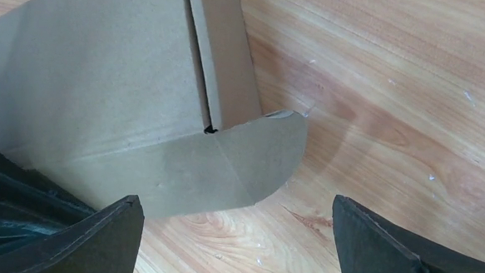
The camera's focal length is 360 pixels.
Operator: How distant is the box @ 106,74 from the gripper fingertips? Tell me briefly.
Robot: Roughly 8.7 cm.
